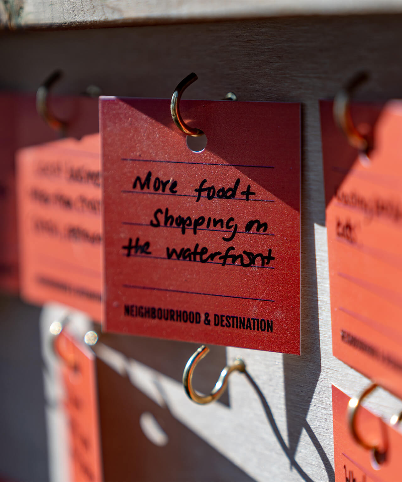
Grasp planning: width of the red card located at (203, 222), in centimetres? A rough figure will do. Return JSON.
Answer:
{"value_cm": 8}
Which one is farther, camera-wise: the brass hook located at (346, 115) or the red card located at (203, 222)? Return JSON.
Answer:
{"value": "red card"}
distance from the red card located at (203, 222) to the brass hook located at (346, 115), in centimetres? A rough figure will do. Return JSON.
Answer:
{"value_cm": 7}
